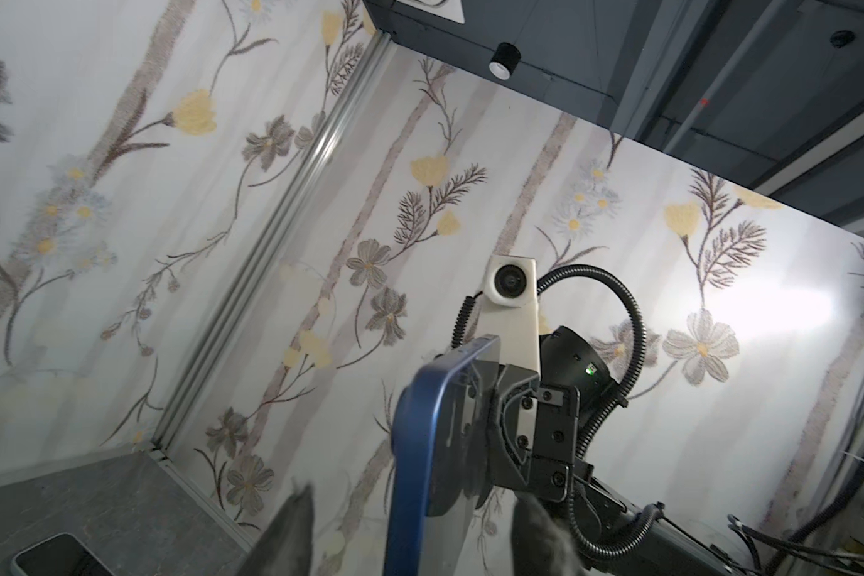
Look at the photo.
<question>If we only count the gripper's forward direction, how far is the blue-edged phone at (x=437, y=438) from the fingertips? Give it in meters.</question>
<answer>The blue-edged phone at (x=437, y=438) is 0.007 m ahead.</answer>
